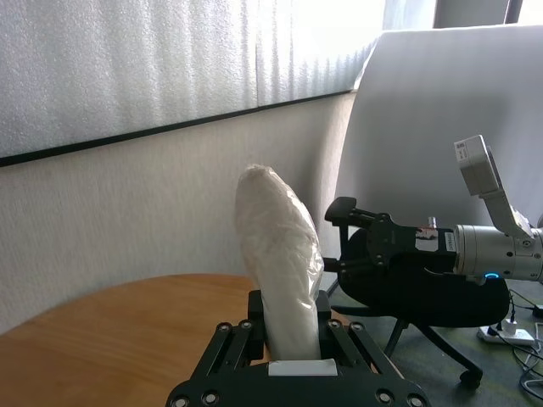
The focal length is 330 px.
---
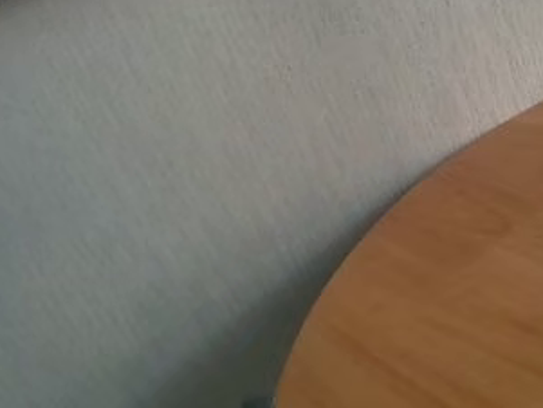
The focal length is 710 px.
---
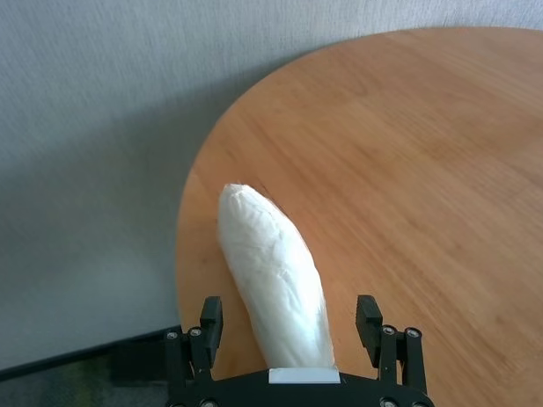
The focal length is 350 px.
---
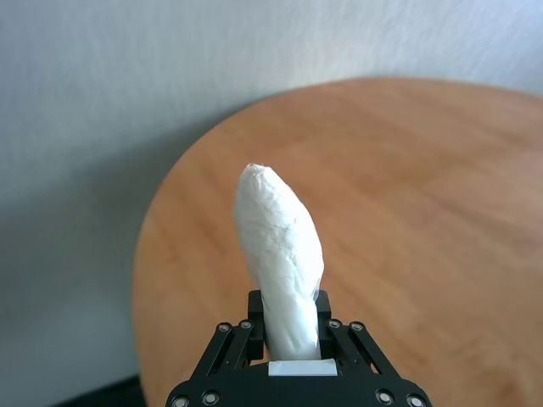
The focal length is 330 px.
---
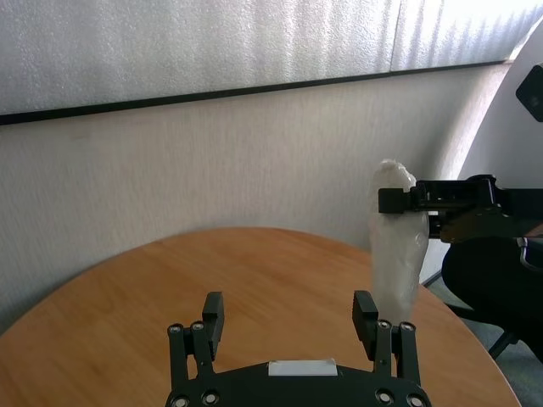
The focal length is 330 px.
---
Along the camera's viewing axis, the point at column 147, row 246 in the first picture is 26 inches out.
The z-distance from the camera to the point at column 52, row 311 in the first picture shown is 20 inches.
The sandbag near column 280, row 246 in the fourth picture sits 6 inches from the camera.
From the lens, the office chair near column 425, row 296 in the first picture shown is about 40 inches away.
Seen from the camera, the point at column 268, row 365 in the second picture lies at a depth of 23 inches.
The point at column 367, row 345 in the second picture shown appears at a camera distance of 16 inches.
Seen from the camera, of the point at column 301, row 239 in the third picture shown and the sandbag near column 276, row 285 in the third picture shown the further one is the point at column 301, row 239 in the third picture shown.
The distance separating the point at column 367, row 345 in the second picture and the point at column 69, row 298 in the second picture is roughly 9 inches.
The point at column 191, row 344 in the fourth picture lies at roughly 9 inches from the camera.
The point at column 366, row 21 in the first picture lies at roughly 52 inches from the camera.
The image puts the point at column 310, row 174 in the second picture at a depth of 21 inches.
